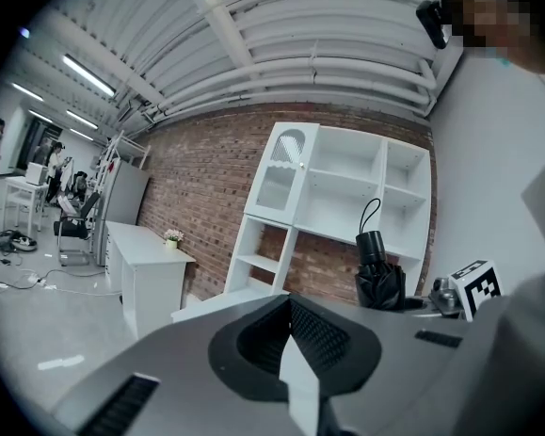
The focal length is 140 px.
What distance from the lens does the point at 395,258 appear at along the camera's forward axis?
0.736m

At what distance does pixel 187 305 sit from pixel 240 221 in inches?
41.39

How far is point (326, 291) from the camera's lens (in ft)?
2.863

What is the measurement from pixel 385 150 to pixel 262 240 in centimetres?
100.1

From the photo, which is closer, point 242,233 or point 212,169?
point 242,233

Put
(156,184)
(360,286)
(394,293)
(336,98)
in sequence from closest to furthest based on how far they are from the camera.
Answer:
(394,293)
(360,286)
(336,98)
(156,184)

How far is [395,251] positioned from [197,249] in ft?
4.994

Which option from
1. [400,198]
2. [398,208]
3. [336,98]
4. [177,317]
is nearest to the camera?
[177,317]

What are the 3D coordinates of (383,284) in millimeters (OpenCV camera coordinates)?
(149, 91, 148)

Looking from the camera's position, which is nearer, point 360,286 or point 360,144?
point 360,286

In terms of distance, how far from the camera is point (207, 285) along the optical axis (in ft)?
3.898

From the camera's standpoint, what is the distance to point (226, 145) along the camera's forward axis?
4.577 feet

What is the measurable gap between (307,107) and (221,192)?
1179 mm

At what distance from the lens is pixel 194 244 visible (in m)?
1.310

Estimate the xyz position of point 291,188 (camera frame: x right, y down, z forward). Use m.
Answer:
(0.098, -0.154, 0.732)

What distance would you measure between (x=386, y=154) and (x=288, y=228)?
680mm

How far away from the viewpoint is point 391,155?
2.281 feet

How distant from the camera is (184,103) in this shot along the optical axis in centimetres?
152.0

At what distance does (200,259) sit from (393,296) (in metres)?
1.436

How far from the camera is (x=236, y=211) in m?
1.204

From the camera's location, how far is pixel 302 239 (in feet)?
3.234

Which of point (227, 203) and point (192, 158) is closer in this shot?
point (227, 203)

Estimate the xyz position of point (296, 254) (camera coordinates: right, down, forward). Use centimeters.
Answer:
(17.2, 26.2, 98.1)
